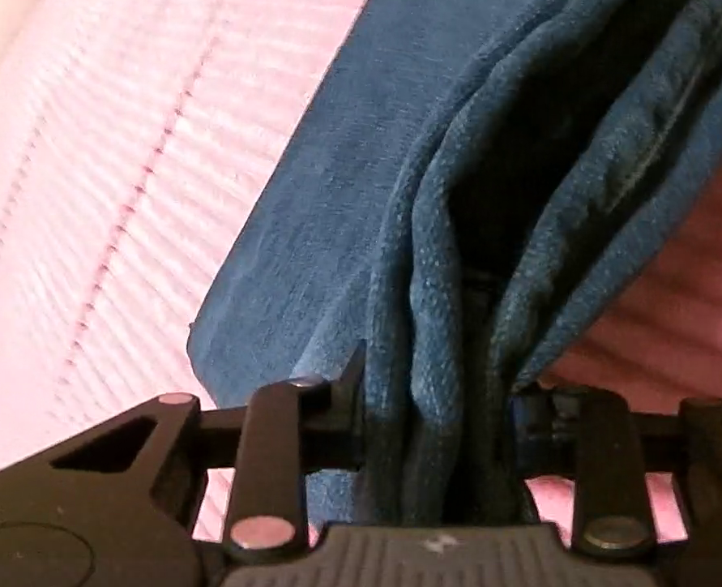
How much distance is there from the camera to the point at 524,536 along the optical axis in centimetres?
6.4

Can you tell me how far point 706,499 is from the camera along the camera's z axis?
0.241 ft

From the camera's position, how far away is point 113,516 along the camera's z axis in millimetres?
67

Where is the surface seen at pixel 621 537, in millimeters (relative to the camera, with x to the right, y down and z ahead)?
(29, 29, 61)

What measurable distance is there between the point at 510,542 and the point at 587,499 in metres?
0.014

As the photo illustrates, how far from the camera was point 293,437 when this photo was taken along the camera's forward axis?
3.69 inches

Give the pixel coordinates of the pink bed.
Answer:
[128,102]

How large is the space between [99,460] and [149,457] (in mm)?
14

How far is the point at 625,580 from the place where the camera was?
2.16 inches

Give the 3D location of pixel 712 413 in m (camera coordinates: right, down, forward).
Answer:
(0.058, 0.021, 0.088)

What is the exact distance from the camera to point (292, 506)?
75 mm

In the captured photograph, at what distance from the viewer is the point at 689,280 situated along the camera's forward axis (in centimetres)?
20.3

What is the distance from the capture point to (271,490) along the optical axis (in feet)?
0.255

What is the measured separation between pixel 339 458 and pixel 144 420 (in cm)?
3.6
